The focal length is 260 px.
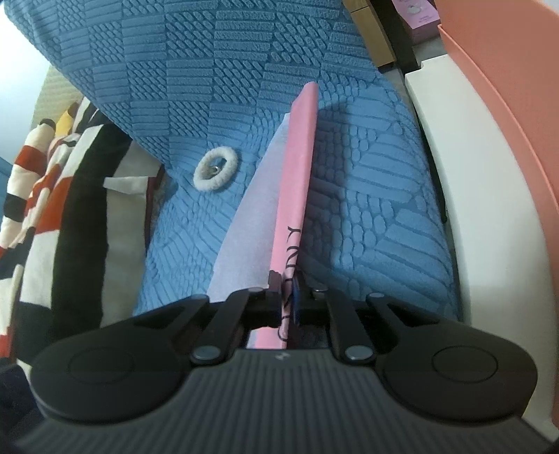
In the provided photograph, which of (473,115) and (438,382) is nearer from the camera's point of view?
(438,382)

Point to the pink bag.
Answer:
(297, 165)

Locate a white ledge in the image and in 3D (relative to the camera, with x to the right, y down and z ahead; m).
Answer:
(464, 181), at (0.131, -0.027, 0.151)

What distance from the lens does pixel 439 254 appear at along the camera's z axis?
14.2cm

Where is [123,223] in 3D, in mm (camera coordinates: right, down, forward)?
(-246, 7, 349)

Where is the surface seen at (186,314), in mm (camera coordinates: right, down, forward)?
(-30, 30, 73)

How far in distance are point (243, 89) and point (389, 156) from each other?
0.19 m

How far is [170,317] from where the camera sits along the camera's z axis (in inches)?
2.83

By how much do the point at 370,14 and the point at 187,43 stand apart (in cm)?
19.6

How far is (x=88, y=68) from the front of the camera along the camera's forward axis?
0.24m

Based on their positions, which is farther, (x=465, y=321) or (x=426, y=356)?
(x=465, y=321)

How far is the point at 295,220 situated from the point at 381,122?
0.442 ft

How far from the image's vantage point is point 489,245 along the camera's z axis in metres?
0.12

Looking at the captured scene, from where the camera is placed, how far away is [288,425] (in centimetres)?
3.6

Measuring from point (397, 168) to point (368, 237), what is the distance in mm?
60

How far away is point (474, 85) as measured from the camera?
0.16 meters

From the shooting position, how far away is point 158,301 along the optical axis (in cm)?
29.0

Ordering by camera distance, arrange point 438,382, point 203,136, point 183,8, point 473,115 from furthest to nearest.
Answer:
1. point 203,136
2. point 183,8
3. point 473,115
4. point 438,382

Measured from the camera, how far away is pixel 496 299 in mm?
109
